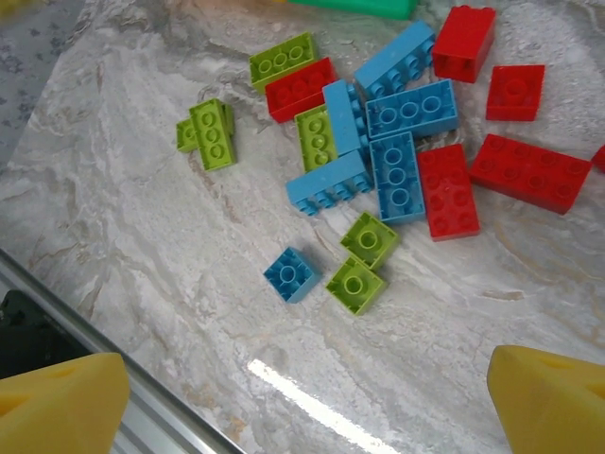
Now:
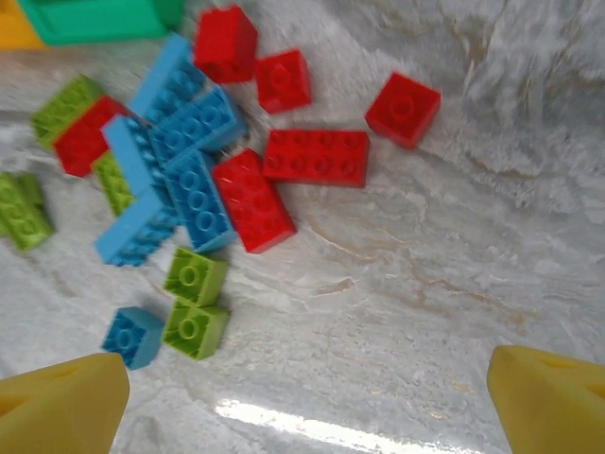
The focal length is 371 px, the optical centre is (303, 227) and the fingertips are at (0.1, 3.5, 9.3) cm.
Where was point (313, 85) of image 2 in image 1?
[538, 104]
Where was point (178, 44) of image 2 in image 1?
[422, 32]
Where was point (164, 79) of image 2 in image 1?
[399, 60]
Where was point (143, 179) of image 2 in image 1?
[351, 142]
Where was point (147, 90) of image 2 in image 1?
[377, 65]
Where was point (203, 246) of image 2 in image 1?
[391, 218]
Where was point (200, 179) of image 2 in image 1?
[404, 158]
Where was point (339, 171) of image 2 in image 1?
[555, 193]
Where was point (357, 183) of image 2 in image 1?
[563, 208]
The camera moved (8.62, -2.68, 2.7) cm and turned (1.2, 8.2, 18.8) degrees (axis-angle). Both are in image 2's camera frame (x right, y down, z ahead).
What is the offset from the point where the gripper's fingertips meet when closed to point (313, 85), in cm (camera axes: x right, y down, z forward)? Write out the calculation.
In image 1: (538, 104)
Lens distortion: small
With the camera's turn undone = (538, 104) rotated by (-1.2, -8.2, -18.8) degrees = (423, 65)
Disparity in x = 423 - 313 = 110 px
Pixels from centre = 423 - 303 = 120 px
Depth = (focal length × move right - pixels from centre × move ahead) / disparity = (371 × 8.62 - 120 × 2.7) / 110 = (3198.02 - 324) / 110 = 2874.02 / 110 = 26.1 cm
Right of the camera = (x - centre x) × depth / focal length = (313 - 303) × 26.1 / 371 = 0.7 cm
Down from the camera = (y - centre y) × depth / focal length = (85 - 227) × 26.1 / 371 = -10.0 cm
From the fingertips = (right, down, depth) - fingertips = (0.7, -10.0, 26.1) - (0.1, 3.5, 9.3) = (0.6, -13.5, 16.8) cm
Between the fingers? no
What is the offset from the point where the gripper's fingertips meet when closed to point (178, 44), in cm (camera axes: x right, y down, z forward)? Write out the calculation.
In image 1: (422, 32)
Lens distortion: small
With the camera's turn undone = (422, 32) rotated by (-1.2, -8.2, -18.8) degrees = (301, 27)
Disparity in x = 301 - 178 = 123 px
Pixels from centre = 301 - 303 = -2 px
Depth = (focal length × move right - pixels from centre × move ahead) / disparity = (371 × 8.62 - (-2) × 2.7) / 123 = (3198.02 - (-5.4)) / 123 = 3203.42 / 123 = 26.0 cm
Right of the camera ≈ -9.0 cm
Down from the camera ≈ -13.0 cm
From the fingertips = (right, down, depth) - fingertips = (-9.0, -13.0, 26.0) - (0.1, 3.5, 9.3) = (-9.1, -16.5, 16.7) cm
Between the fingers? no
